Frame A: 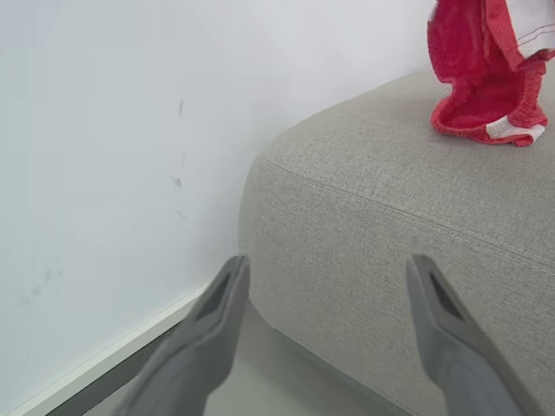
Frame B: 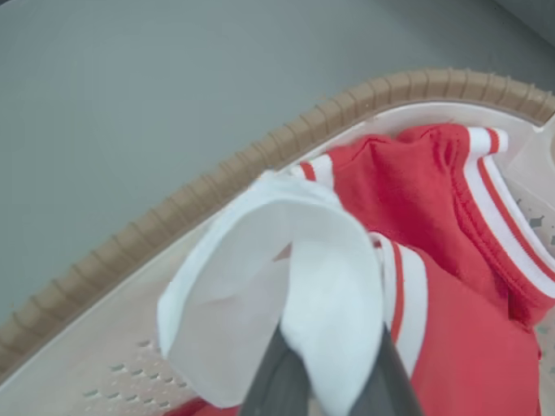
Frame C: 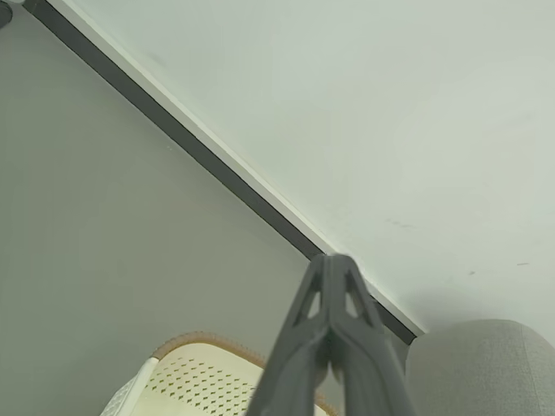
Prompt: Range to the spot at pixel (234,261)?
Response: 27.6 in or so.

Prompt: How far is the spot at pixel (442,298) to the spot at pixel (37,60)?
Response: Roughly 32.9 in.

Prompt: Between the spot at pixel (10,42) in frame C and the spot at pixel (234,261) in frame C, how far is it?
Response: Roughly 18.3 in.

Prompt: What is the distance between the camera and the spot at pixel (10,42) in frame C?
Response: 24.9 in or so.

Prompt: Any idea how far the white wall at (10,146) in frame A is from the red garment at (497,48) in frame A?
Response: roughly 17.9 in

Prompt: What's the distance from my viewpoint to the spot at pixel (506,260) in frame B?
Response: It's roughly 5.8 in from the lens.

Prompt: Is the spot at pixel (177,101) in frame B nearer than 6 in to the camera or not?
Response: No.

